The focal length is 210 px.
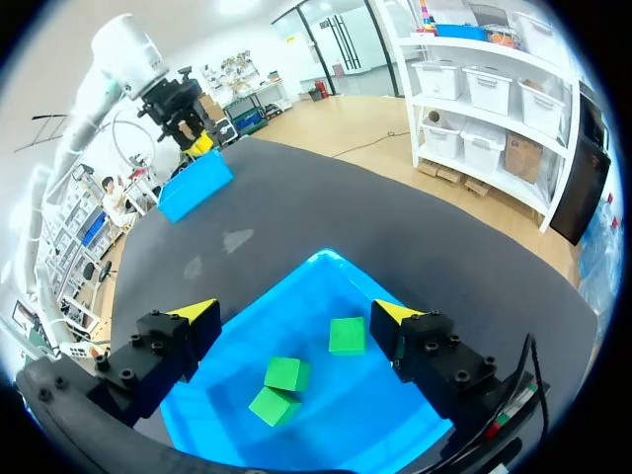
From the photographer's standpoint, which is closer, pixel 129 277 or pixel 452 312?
pixel 452 312

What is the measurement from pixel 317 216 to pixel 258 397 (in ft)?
0.836

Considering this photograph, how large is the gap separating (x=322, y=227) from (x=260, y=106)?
4.192 meters

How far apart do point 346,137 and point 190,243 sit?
2043 millimetres

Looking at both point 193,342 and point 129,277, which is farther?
point 129,277

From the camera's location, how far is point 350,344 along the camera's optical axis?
149mm

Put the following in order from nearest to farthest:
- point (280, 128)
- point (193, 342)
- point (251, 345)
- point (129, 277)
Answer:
point (193, 342) < point (251, 345) < point (129, 277) < point (280, 128)

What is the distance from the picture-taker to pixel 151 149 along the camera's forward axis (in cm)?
291.3

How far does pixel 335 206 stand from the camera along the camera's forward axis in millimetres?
318

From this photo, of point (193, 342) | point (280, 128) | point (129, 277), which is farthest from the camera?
point (280, 128)

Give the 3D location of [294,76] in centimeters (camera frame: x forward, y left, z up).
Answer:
(366.6, 18.0, 337.0)

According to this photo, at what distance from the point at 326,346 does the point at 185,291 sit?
0.872 ft

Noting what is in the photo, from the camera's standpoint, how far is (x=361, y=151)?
1.750 m

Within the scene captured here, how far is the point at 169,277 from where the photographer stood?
0.357 m

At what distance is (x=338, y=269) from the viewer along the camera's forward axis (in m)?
0.160

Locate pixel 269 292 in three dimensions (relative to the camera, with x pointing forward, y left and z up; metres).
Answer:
(0.170, 0.029, -0.053)

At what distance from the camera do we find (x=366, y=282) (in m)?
0.140

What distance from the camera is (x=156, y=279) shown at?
14.63 inches

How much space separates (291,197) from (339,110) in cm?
304.3

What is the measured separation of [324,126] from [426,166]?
1.602 m

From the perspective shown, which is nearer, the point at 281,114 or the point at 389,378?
the point at 389,378

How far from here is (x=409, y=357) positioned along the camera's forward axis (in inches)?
2.48

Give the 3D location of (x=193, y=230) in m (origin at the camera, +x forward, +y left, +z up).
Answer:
(0.439, 0.255, -0.001)
